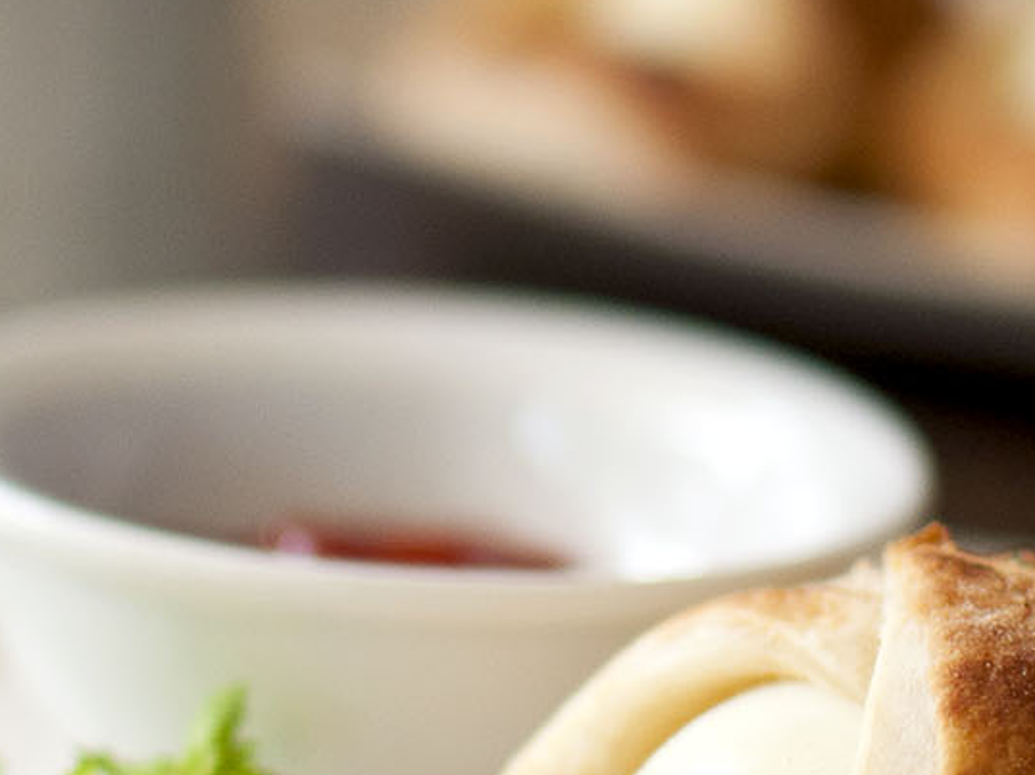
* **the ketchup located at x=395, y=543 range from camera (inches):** 21.1
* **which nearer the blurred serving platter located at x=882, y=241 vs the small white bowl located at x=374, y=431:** small white bowl
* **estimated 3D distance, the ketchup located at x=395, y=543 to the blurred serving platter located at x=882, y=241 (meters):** 0.189
